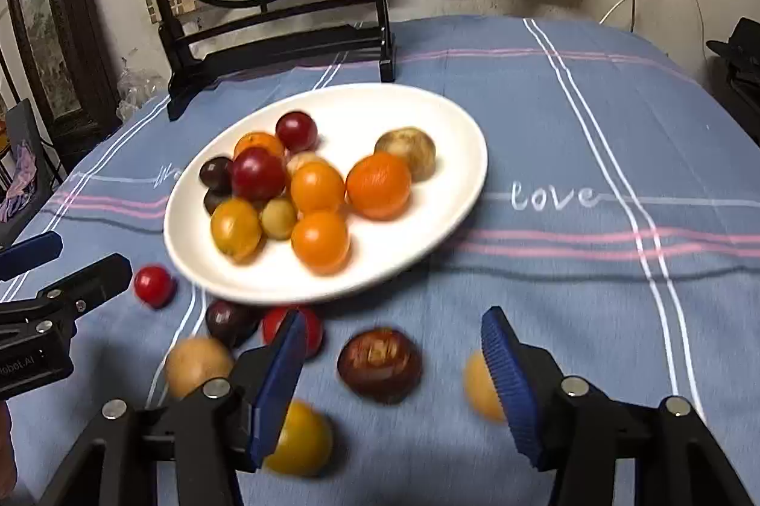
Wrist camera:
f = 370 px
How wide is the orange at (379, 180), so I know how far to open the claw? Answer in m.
0.043

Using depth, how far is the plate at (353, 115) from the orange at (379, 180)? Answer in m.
0.144

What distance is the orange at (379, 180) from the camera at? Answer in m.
0.236

